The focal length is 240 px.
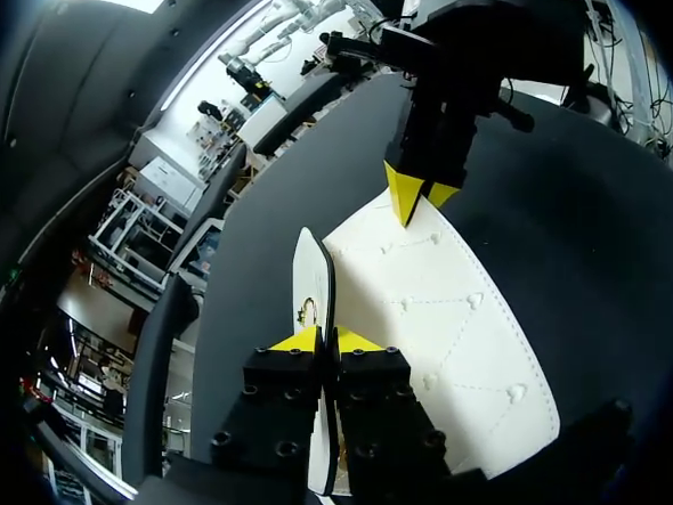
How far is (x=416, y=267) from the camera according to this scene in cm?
13.3

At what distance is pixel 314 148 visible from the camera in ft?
1.76

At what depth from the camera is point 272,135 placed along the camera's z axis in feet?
4.26

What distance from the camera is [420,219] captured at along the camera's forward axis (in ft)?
0.48

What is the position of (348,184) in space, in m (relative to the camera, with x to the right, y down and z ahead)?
(0.018, -0.100, 0.344)

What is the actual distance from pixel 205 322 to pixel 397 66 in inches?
20.43

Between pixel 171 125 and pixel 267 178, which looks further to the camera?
pixel 171 125

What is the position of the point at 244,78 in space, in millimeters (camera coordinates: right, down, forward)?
(-608, -1173, 1227)

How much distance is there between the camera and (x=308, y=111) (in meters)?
1.25

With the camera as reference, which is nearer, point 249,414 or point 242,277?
point 249,414

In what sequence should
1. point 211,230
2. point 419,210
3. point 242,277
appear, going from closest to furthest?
point 419,210 → point 242,277 → point 211,230

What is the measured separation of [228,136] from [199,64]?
2.00 meters

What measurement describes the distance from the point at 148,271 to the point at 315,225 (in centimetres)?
312.6

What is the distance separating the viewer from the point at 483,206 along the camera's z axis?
17.9 centimetres

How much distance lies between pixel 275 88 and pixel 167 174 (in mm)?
2817

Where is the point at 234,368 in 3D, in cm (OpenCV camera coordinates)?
(-14.0, 16.5, 28.8)

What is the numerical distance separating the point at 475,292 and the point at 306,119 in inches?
57.86

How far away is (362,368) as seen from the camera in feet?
0.25

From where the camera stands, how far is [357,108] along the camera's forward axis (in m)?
0.51

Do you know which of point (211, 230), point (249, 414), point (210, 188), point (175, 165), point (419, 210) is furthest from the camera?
point (175, 165)

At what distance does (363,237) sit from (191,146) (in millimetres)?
5920

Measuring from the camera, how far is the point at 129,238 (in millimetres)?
2620

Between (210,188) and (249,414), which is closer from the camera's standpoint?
(249,414)
